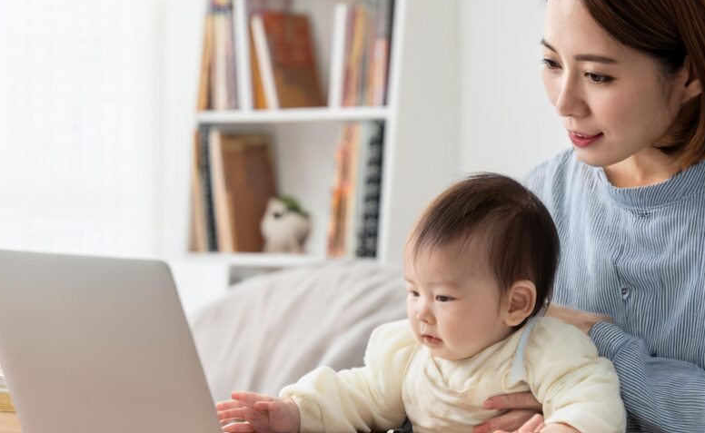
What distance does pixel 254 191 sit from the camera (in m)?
3.44

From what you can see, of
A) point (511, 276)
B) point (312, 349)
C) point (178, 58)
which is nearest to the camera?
point (511, 276)

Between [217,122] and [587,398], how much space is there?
2451mm

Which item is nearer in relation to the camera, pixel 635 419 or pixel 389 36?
pixel 635 419

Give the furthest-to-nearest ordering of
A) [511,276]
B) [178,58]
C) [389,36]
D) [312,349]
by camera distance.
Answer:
[178,58], [389,36], [312,349], [511,276]

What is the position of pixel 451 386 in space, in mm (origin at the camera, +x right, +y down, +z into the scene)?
(105, 179, 1201)

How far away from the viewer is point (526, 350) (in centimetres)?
118

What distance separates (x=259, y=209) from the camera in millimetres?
3447

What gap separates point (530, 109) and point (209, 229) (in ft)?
3.48

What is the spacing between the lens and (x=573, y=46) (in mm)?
1244

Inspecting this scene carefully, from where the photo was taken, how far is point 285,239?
11.0 ft

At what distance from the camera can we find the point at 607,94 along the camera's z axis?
1.24 meters

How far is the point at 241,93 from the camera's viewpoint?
11.0 ft

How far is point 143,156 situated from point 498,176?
2449mm

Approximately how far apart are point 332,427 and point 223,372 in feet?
4.12

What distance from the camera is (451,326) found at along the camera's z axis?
45.6 inches

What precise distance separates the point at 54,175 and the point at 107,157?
210mm

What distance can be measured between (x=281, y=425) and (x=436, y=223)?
273mm

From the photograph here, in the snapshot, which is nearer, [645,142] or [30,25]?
[645,142]

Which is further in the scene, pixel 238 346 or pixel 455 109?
pixel 455 109

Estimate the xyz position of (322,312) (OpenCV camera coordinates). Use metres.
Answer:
(-0.06, 0.21, 2.46)

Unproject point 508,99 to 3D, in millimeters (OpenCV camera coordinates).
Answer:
(407, -306, 2977)

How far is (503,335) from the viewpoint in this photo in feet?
3.92
